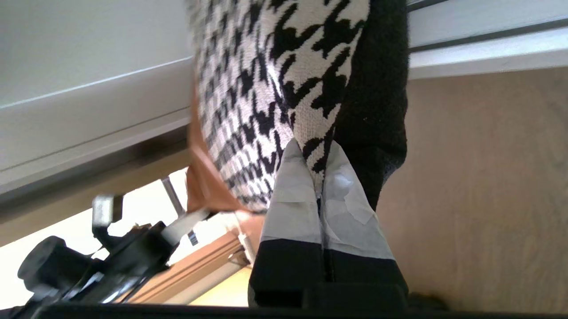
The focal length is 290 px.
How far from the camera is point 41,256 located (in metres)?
0.347

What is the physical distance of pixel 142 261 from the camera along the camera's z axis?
0.371 m

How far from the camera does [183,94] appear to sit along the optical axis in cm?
54.2

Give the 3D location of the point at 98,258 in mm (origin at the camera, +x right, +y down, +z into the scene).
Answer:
(-254, 134, 382)

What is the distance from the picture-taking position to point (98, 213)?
15.20 inches

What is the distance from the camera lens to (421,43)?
0.284 m

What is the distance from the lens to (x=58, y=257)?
0.351 metres

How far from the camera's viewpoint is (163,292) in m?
1.443

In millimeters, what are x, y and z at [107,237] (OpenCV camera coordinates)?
(-246, 106, 390)

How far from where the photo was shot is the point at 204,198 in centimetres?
39.4

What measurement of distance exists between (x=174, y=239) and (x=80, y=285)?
5.10 inches

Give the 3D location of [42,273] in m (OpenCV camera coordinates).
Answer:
(-0.295, 0.137, 0.340)

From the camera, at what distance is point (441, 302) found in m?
0.530
